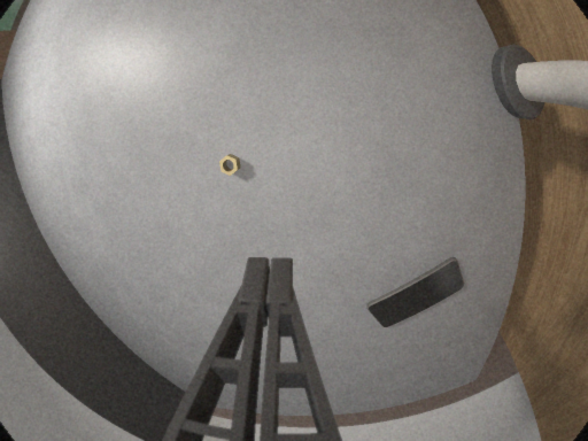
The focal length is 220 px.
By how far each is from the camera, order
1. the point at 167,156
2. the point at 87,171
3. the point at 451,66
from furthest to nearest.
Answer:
the point at 87,171 > the point at 167,156 > the point at 451,66

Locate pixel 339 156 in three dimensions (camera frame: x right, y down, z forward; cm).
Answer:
(4.5, -6.3, 20.9)

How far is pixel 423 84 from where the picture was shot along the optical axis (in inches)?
6.36

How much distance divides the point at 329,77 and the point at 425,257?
0.774 ft

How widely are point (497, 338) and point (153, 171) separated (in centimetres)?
264.2

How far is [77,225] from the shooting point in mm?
328

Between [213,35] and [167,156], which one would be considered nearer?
[213,35]

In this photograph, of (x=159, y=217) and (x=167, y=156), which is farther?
(x=159, y=217)

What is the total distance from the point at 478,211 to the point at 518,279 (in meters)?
0.491

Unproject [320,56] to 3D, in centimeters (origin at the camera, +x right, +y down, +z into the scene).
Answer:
(2.5, -15.3, 16.7)

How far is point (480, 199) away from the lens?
200 millimetres

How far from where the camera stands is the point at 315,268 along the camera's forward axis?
273mm

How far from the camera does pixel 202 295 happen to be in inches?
13.12

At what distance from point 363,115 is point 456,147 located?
0.357 feet

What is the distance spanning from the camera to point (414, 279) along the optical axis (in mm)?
259

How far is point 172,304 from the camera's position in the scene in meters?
0.366

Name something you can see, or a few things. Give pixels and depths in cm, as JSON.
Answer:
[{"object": "phone", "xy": [417, 294], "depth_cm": 26.3}, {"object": "nut", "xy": [225, 165], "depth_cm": 22.5}]

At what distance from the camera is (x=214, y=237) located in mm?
274
